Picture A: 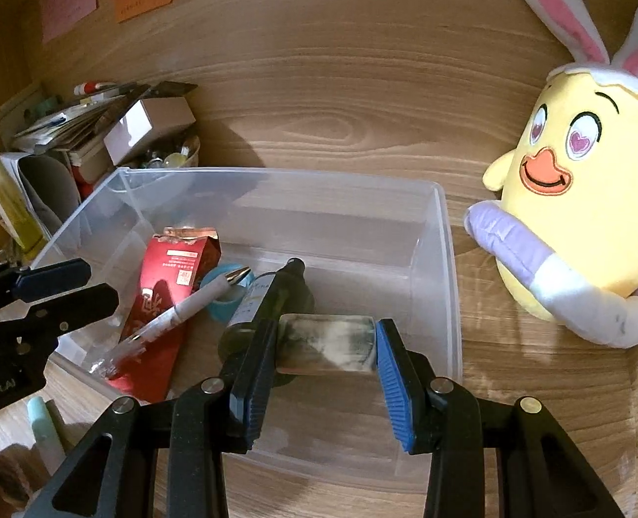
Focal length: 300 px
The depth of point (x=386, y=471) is 0.13 meters.
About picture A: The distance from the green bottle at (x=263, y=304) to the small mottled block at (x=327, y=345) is 0.05 meters.
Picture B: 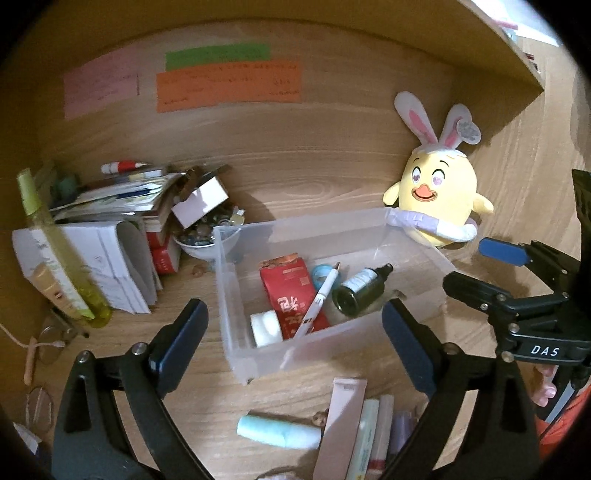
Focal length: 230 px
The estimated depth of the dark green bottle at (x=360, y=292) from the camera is 0.24 meters.
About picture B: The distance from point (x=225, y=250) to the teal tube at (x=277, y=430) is 0.21 meters.
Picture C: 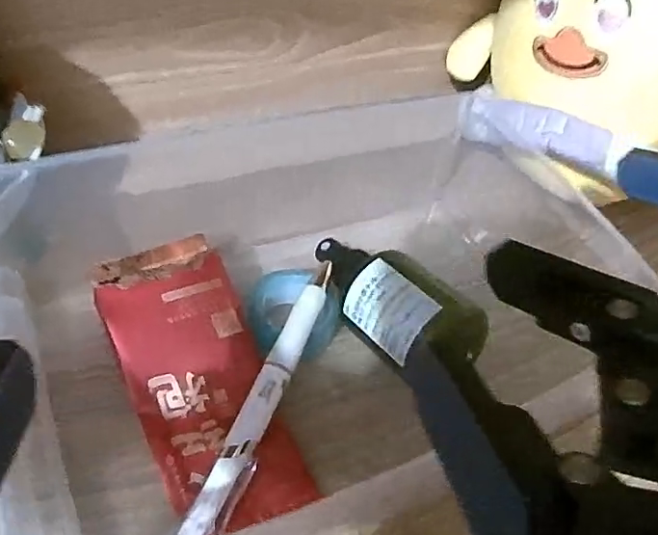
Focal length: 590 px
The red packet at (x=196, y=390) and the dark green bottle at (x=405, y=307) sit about 0.09 meters from each other.
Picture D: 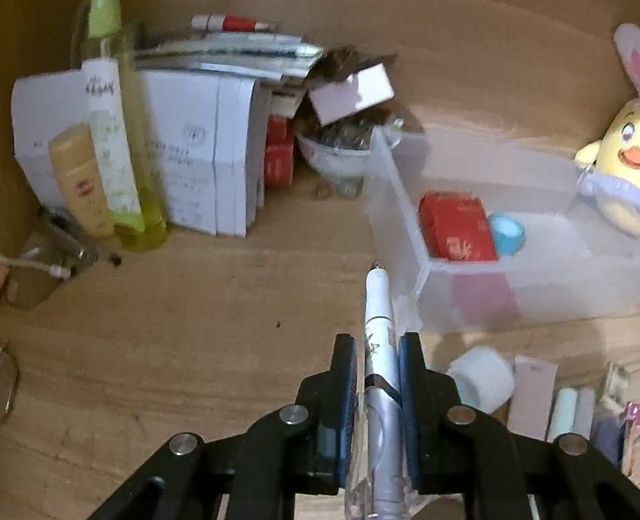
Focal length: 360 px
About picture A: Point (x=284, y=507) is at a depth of 0.12 meters.
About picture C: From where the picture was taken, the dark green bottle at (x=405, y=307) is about 0.23 meters away.
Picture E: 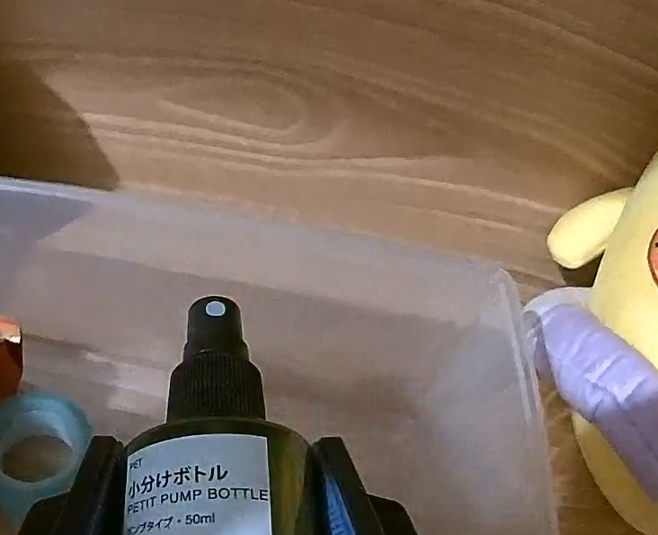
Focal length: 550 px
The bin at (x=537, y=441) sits 0.12 meters from the camera.
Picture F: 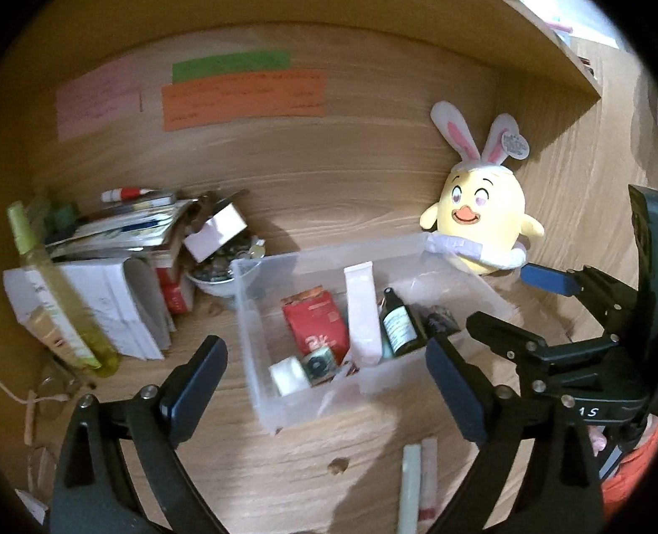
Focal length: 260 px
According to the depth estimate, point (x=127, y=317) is 0.19 meters from the camera.
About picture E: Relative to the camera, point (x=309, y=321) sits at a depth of 0.18 meters.
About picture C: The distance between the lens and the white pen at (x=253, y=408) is 0.21 meters.
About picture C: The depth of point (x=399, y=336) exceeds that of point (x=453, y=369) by 0.12 meters.
